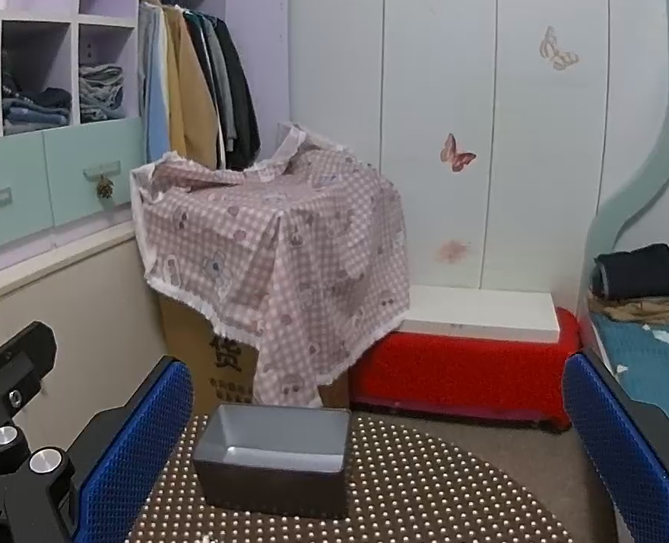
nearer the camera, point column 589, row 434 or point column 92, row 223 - Point column 589, row 434.
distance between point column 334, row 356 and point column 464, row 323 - 0.46m.
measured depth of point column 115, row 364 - 1.15m.
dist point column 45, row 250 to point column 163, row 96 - 0.56m.
